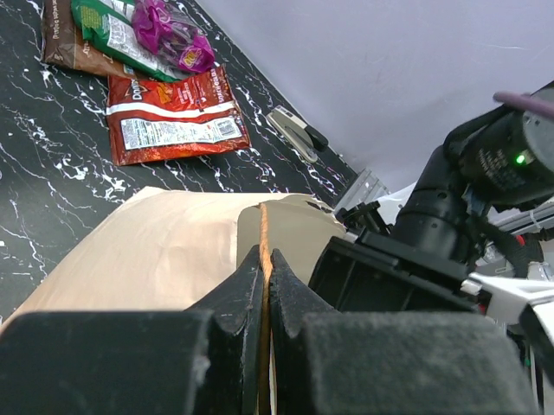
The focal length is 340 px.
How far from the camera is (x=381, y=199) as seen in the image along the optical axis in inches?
22.89

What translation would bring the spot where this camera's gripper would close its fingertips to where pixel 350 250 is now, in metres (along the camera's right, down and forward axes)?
(0.055, 0.008, 0.077)

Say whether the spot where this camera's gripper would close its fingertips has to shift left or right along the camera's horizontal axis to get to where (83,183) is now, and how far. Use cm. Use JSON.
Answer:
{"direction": "left", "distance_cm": 26.8}

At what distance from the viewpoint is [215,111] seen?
24.69 inches

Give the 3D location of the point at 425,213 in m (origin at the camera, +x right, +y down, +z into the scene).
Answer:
(0.110, 0.002, 0.240)

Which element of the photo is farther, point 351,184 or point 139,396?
point 351,184

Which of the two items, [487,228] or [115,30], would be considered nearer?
[487,228]

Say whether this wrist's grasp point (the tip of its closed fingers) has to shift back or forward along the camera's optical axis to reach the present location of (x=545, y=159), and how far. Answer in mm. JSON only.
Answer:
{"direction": "forward", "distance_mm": 30}

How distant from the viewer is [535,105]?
0.599ft

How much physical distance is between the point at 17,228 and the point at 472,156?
49.2cm

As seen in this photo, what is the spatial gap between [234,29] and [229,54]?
93 mm

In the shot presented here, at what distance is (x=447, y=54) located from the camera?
657 millimetres

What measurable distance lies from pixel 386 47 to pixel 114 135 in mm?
566

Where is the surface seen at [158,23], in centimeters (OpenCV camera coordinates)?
(-19.2, -31.9, 57.6)

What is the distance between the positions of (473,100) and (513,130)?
589 mm

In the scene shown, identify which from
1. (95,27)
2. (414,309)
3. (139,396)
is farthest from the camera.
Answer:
(95,27)

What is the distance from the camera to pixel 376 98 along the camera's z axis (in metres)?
0.774

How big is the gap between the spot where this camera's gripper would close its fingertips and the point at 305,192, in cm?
59.2

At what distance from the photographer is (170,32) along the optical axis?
58.9 centimetres

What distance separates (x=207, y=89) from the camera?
62.9cm

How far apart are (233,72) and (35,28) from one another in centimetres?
38.2

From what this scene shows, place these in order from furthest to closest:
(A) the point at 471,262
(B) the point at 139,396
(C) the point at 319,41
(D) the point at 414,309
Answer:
1. (C) the point at 319,41
2. (A) the point at 471,262
3. (D) the point at 414,309
4. (B) the point at 139,396

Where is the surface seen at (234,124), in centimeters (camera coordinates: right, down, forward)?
(-6.7, -15.5, 62.1)

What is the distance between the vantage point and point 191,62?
0.631 meters

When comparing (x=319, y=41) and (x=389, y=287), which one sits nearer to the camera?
(x=389, y=287)

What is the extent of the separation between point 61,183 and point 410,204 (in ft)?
1.486

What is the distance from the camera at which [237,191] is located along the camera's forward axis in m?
0.631
